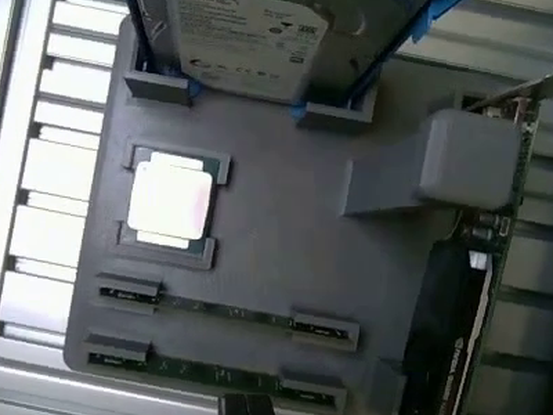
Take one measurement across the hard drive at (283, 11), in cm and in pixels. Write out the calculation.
True size: about 10.9 cm
Edges: (136, 11), (420, 11)
Size in the image = 420 - 136 = 284 px
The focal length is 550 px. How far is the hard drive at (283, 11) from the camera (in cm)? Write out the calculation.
Depth = focal length * true size / size in the image = 550 * 10.9 / 284 = 21.1 cm
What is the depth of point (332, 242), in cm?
30.8
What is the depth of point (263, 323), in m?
0.308
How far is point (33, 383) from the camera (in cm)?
32.6
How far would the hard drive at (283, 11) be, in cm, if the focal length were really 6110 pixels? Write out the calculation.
Depth = focal length * true size / size in the image = 6110 * 10.9 / 284 = 234.5 cm
